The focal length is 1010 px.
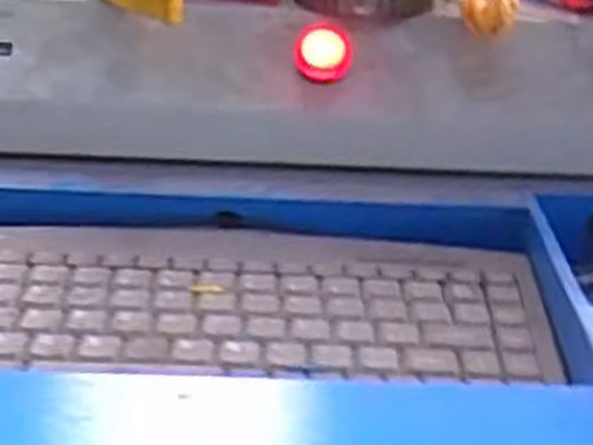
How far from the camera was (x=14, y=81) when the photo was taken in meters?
0.54

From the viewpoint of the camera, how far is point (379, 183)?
53.9 cm

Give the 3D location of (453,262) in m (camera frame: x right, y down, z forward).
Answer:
(0.076, 0.019, 0.481)

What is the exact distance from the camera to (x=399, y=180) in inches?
21.35

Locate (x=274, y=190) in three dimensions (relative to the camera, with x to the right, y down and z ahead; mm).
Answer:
(-11, -17, 537)

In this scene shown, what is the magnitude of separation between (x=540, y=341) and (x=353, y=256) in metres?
0.10

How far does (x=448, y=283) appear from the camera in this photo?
46.4cm

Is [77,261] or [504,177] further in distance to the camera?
[504,177]

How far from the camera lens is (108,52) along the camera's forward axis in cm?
53.7

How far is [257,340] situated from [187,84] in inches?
6.70

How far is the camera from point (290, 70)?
1.759 ft

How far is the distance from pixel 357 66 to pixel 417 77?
0.104 ft

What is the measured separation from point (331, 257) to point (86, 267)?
0.11 metres

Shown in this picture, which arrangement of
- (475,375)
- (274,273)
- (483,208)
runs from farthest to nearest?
(483,208), (274,273), (475,375)

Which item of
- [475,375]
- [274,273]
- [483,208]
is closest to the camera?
[475,375]

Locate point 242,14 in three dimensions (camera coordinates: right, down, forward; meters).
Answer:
(-0.029, -0.112, 0.555)

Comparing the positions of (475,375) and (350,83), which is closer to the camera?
(475,375)

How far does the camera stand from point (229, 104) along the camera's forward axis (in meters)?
0.54

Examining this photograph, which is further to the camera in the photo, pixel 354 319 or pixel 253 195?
pixel 253 195

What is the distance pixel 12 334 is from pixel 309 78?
207 millimetres

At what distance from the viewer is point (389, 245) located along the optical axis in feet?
1.62

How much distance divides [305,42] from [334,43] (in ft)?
0.05

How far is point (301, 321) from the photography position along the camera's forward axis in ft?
1.42
